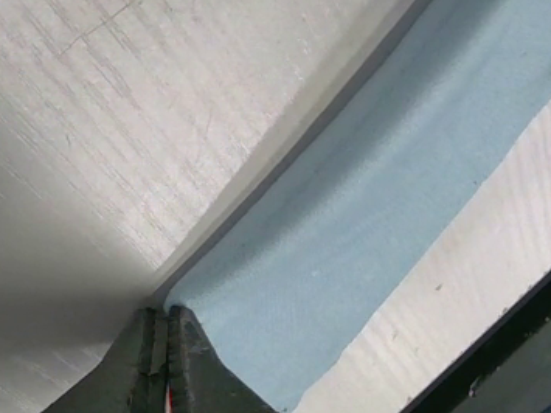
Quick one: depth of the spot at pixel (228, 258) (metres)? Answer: 0.150
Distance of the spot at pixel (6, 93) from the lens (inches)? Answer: 4.2
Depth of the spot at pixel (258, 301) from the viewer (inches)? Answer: 6.5
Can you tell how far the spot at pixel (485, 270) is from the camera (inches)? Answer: 8.7
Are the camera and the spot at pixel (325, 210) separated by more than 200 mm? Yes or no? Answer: No.
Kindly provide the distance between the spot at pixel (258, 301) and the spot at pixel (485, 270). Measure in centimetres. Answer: 9.0
